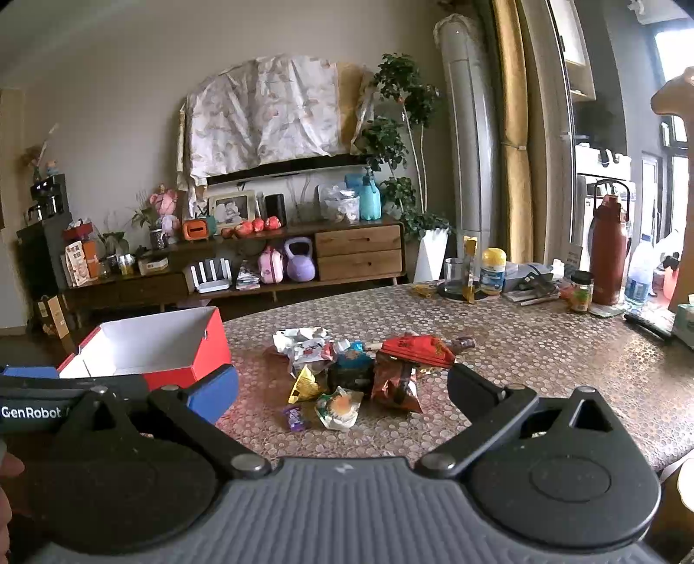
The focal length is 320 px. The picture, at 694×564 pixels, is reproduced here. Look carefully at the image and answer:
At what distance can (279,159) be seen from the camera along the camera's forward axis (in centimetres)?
185.7

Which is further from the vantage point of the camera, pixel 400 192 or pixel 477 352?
pixel 400 192

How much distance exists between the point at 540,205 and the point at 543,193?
0.261 feet

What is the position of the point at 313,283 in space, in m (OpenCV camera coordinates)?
(-0.176, -0.040, 1.954)

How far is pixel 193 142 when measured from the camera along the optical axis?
1.77m

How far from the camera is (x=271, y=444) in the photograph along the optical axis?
0.39 m

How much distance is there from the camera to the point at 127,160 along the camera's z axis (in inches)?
74.26

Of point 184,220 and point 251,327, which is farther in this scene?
point 184,220

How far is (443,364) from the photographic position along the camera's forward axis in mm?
439

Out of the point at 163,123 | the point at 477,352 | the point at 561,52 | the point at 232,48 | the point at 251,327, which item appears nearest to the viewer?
the point at 477,352

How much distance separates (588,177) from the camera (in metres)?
1.47

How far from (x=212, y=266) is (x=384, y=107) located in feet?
4.98

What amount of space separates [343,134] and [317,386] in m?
1.81

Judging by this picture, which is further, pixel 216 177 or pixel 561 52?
pixel 216 177

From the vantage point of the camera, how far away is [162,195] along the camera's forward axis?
6.335 ft

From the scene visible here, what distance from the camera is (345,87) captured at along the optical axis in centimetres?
178.0

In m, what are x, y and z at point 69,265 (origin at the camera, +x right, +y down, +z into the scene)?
(-2.035, -0.178, 1.769)

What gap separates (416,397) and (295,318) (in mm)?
405

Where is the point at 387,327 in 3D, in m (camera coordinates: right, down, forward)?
(0.093, 0.078, 0.668)

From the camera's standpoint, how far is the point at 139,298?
6.247 feet

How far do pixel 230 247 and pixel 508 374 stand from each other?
76.20 inches

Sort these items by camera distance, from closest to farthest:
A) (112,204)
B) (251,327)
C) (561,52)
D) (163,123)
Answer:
(251,327), (561,52), (163,123), (112,204)

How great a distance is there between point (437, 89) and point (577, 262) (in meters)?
1.44
